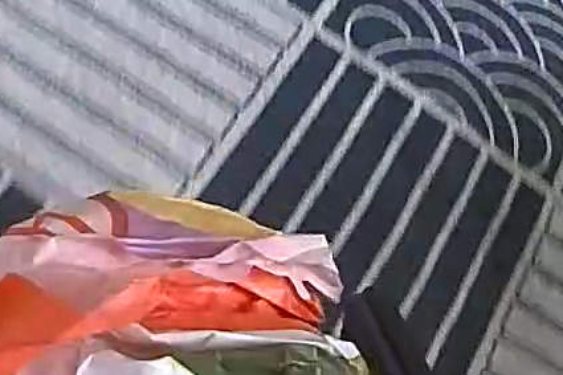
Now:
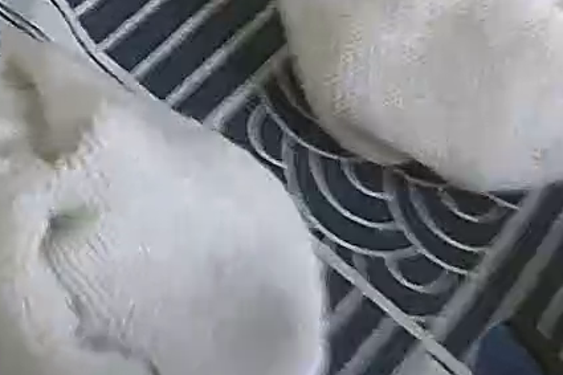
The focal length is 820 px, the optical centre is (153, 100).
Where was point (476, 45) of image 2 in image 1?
out of view
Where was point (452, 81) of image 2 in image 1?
out of view
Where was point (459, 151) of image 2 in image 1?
out of view
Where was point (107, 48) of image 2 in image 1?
out of view
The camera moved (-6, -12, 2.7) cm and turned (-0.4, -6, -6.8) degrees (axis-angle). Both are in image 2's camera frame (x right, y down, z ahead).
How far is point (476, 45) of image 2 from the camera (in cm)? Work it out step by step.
Match in image 1: out of view, so can't triangulate
Depth ≈ 16.1 cm
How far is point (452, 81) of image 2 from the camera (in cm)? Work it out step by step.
Match in image 1: out of view, so can't triangulate
Depth ≈ 16.4 cm
